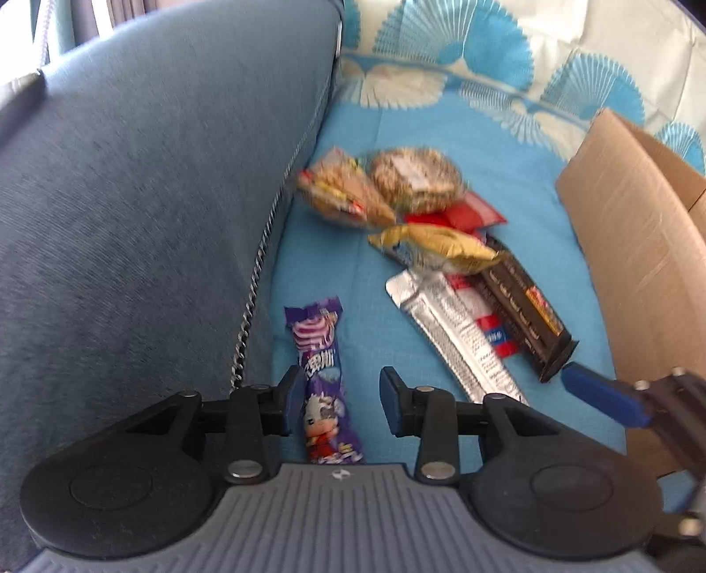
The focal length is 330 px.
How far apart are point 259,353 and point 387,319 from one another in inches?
3.46

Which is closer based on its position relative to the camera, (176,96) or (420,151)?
(176,96)

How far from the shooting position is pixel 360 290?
22.9 centimetres

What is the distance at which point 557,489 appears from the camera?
0.145 feet

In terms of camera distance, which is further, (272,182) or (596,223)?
(596,223)

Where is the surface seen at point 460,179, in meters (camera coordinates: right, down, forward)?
(0.101, -0.100, 0.258)

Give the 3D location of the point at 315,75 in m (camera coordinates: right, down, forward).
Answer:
(-0.027, -0.210, 0.262)

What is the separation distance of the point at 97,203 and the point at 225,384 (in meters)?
0.096

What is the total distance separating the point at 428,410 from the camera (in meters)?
0.088

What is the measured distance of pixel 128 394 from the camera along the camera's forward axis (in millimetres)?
77

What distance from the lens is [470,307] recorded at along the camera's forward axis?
21.7 centimetres

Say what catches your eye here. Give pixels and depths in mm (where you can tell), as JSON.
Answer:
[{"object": "purple snack bar", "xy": [321, 378]}, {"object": "cardboard box", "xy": [636, 246]}, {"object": "grey-blue sofa armrest", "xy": [132, 198], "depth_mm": 81}, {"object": "red packet", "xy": [463, 216], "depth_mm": 258}, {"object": "yellow packet", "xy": [436, 246], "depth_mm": 176}]

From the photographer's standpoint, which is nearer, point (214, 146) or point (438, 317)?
point (214, 146)

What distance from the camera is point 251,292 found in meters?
0.174

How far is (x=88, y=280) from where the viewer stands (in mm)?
66

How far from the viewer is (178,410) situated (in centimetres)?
8.3

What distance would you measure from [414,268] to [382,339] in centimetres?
5.6

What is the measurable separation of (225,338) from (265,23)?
226 millimetres
